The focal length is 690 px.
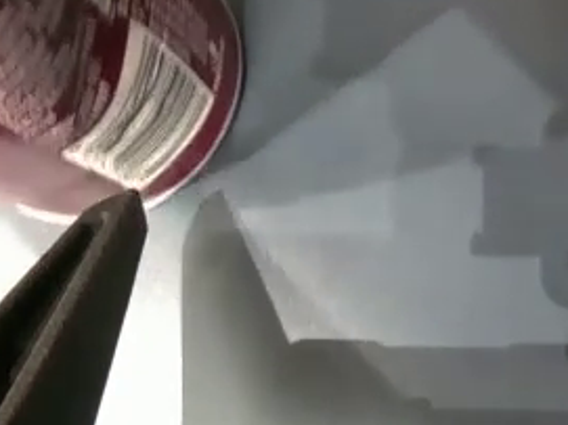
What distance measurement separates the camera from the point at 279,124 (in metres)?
0.171

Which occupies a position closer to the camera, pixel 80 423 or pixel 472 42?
pixel 80 423

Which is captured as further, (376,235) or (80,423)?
(376,235)

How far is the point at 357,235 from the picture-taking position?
0.162m

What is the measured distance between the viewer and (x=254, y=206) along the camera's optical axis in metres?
0.169

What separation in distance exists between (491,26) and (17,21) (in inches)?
4.53

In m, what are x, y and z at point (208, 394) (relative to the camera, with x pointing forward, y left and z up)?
(0.164, 0.017, -0.043)

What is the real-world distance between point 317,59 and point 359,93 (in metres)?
0.014

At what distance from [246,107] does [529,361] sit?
9.2cm

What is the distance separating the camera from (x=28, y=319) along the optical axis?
9.6 cm

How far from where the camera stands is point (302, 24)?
175mm

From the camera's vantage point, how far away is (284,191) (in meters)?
0.168

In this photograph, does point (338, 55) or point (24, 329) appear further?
point (338, 55)

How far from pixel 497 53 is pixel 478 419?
0.088 metres

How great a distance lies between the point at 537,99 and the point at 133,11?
9.7 centimetres

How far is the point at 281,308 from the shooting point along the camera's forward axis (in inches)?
6.43

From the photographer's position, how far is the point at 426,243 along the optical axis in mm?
159

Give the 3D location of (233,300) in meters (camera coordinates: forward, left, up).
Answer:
(0.166, 0.011, -0.021)

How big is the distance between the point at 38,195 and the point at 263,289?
5.4cm

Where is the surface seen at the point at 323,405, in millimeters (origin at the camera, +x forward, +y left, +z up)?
(158, -10, -45)

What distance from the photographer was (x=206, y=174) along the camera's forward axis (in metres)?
0.173
